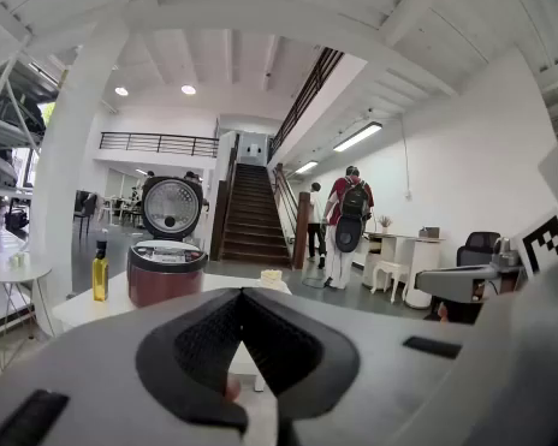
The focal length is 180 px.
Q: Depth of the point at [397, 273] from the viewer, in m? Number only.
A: 1.94
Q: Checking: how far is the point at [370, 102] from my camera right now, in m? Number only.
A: 2.23
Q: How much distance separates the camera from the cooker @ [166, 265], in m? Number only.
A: 0.40
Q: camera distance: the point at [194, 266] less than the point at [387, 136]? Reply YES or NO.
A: YES.
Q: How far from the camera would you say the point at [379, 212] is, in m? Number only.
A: 2.98
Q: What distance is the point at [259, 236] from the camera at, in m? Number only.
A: 3.47
